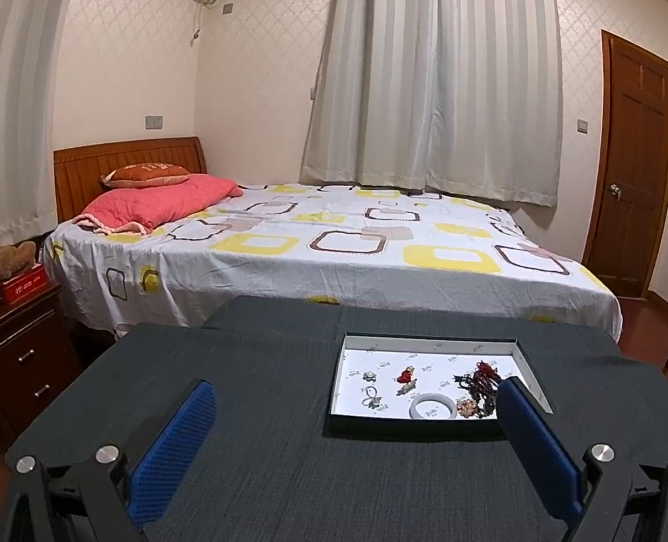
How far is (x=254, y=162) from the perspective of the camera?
2.294 metres

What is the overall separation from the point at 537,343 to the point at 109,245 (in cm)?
129.8

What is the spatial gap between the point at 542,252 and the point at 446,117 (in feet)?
4.063

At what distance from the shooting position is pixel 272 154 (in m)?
2.250

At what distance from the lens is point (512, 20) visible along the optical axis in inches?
60.47

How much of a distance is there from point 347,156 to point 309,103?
46.5cm

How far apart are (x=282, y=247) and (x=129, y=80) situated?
157.6cm

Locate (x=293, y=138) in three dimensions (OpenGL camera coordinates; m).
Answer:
(-0.281, 0.907, -2.189)

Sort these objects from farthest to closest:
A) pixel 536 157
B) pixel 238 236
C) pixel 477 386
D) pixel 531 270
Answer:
pixel 536 157
pixel 238 236
pixel 531 270
pixel 477 386

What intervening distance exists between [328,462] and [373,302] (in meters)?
0.497

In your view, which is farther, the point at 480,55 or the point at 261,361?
the point at 480,55

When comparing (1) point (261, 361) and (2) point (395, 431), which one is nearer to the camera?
(2) point (395, 431)

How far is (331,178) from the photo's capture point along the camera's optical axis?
215.4cm

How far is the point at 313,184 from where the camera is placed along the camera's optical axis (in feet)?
7.331

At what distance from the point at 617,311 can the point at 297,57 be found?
7.487 feet

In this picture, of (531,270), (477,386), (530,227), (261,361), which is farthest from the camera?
(530,227)

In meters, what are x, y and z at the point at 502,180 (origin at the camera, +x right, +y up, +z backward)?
(1.049, 0.588, -1.906)

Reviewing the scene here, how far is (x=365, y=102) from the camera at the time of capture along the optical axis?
1941 mm

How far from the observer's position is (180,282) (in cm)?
93.2

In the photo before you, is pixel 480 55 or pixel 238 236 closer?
pixel 238 236

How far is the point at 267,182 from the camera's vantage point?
2326 millimetres

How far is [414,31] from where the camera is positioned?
1724 mm

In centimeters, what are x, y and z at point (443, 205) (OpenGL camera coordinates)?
(59.4, 36.6, -178.1)
